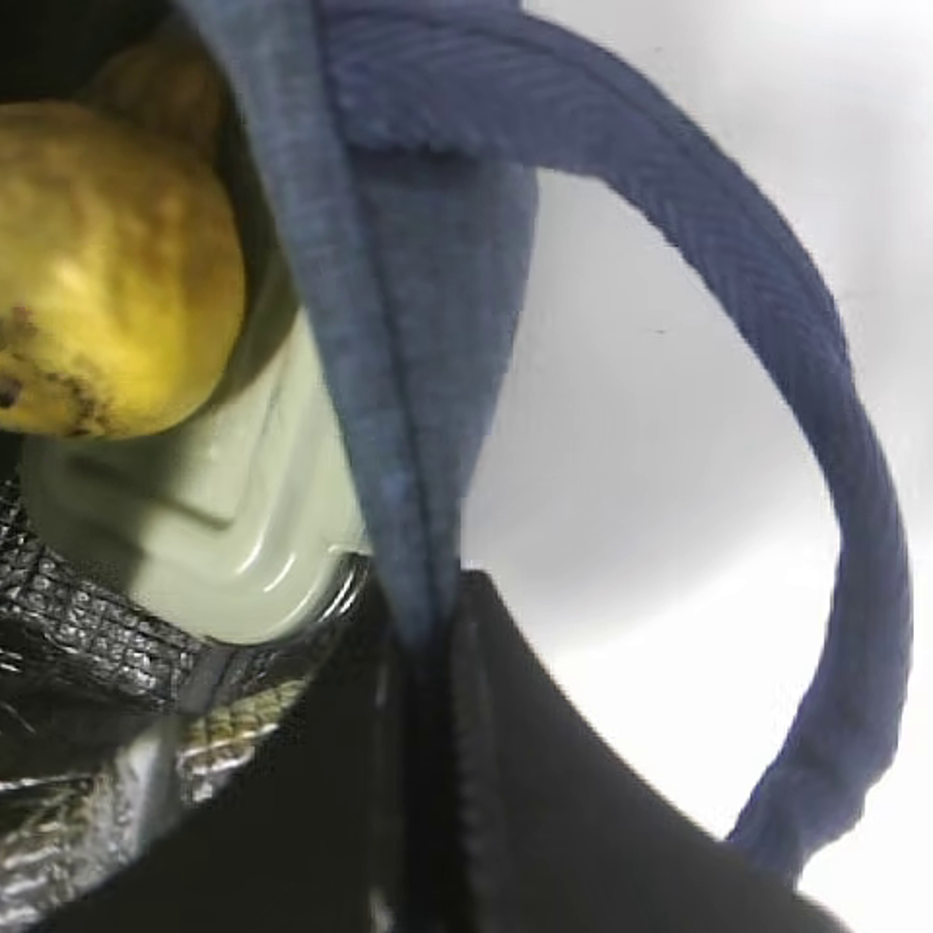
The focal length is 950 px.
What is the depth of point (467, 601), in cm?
10.5
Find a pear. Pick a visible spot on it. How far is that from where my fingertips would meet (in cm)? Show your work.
Where the fingertips would meet: at (424, 631), depth ≈ 12.1 cm
Pear: at (43, 263), depth ≈ 17.2 cm
Ahead = object depth - fingertip depth = 17.2 - 12.1 = 5.1 cm
Right of the fingertips ≈ -6.9 cm
Down from the fingertips ≈ -5.6 cm
Distance = √(ahead² + right² + down²) = √(5.1² + (-6.9)² + (-5.6)²) = 10.2 cm
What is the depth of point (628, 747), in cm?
24.8
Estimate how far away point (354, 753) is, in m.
0.08
